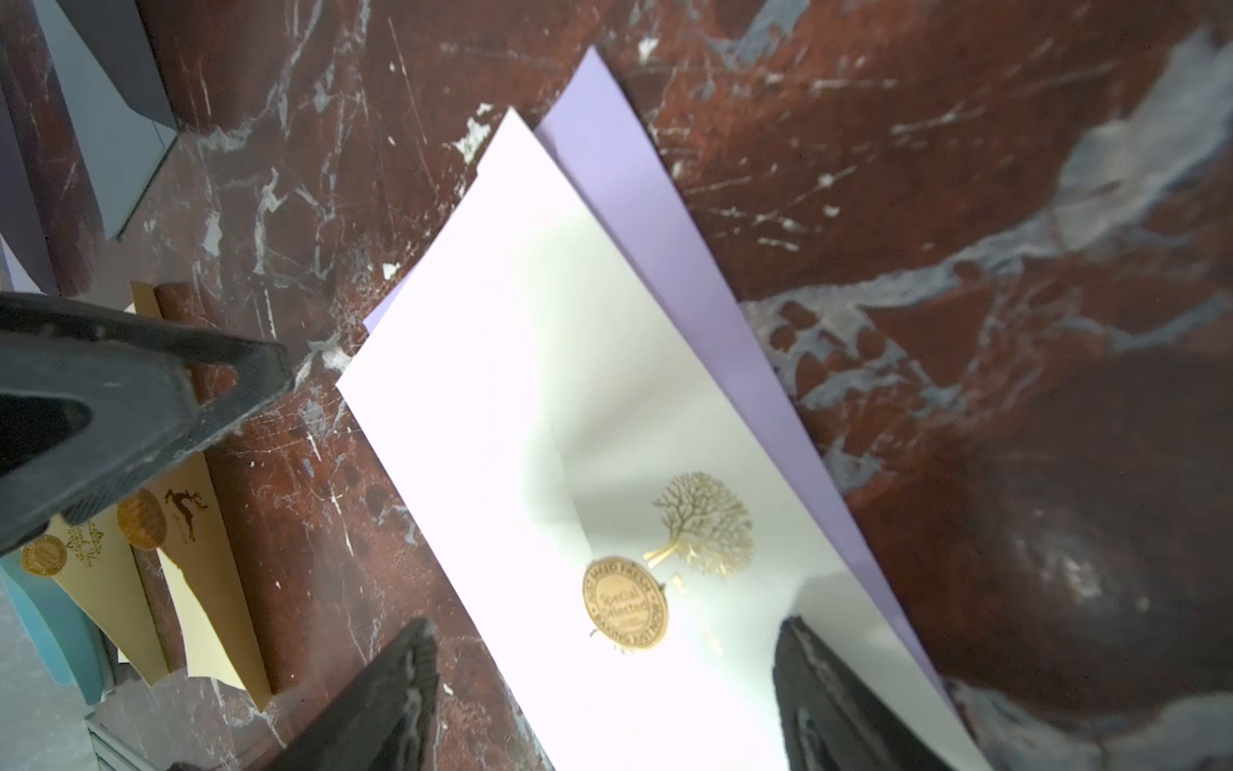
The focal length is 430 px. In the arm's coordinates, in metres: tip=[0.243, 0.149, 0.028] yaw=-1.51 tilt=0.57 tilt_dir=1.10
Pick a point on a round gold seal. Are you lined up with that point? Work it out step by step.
Round gold seal: pixel (623, 595)
Going straight down, the gripper lands at: (642, 584)
Error right in the image ≈ -0.006 m
Error up in the image ≈ -0.005 m
Image right, in the arm's axes = (cos(yaw), sin(yaw)) = (cos(-1.51), sin(-1.51)) = (0.061, -0.998)
Image up, in the arm's axes = (-sin(yaw), cos(yaw)) = (0.998, 0.061)
Move = error right × image right + error up × image up = -0.006 × (0.061, -0.998) + (-0.005) × (0.998, 0.061) = (-0.005, 0.006) m
Target = tip + move = (0.243, 0.149) + (-0.005, 0.006) = (0.238, 0.155) m
Distance to move = √((-0.005)² + 0.006²) = 0.008 m
Lined up (within 0.02 m)? 0.008 < 0.02, so yes
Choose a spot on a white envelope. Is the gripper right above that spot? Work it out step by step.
White envelope: pixel (537, 403)
Going straight down, the gripper lands at: (642, 584)
Error right in the image ≈ -0.034 m
Error up in the image ≈ 0.041 m
Image right, in the arm's axes = (cos(yaw), sin(yaw)) = (cos(-1.51), sin(-1.51)) = (0.061, -0.998)
Image up, in the arm's axes = (-sin(yaw), cos(yaw)) = (0.998, 0.061)
Move = error right × image right + error up × image up = -0.034 × (0.061, -0.998) + 0.041 × (0.998, 0.061) = (0.039, 0.036) m
Target = tip + move = (0.243, 0.149) + (0.039, 0.036) = (0.282, 0.185) m
Distance to move = √(0.039² + 0.036²) = 0.053 m
Lined up (within 0.02 m)? 0.053 ≥ 0.02, so no
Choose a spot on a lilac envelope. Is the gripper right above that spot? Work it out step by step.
Lilac envelope: pixel (593, 135)
Going straight down, the gripper lands at: (642, 584)
Error right in the image ≈ -0.017 m
Error up in the image ≈ 0.103 m
Image right, in the arm's axes = (cos(yaw), sin(yaw)) = (cos(-1.51), sin(-1.51)) = (0.061, -0.998)
Image up, in the arm's axes = (-sin(yaw), cos(yaw)) = (0.998, 0.061)
Move = error right × image right + error up × image up = -0.017 × (0.061, -0.998) + 0.103 × (0.998, 0.061) = (0.102, 0.023) m
Target = tip + move = (0.243, 0.149) + (0.102, 0.023) = (0.345, 0.172) m
Distance to move = √(0.102² + 0.023²) = 0.105 m
Lined up (within 0.02 m)? 0.105 ≥ 0.02, so no
